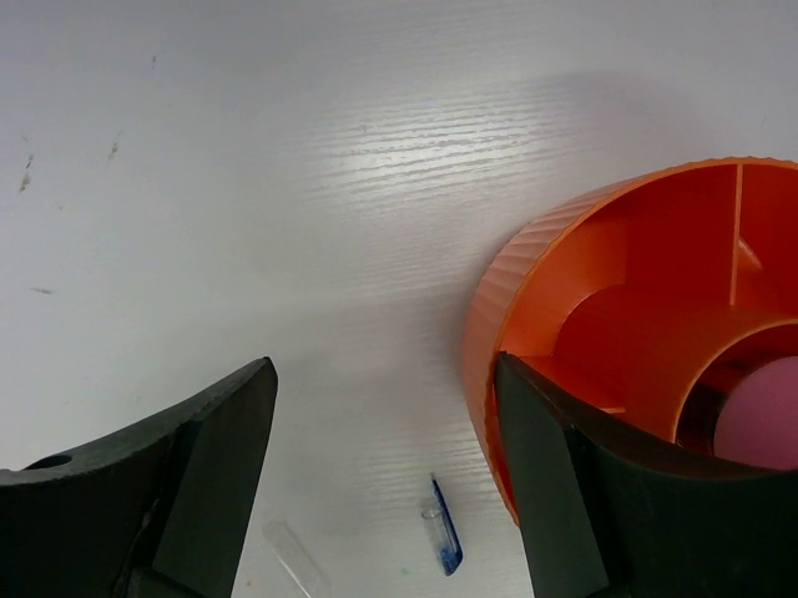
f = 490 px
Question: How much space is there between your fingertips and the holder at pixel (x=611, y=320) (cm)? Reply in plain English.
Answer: Straight-line range from the fingertips to the holder at pixel (x=611, y=320): 9.1 centimeters.

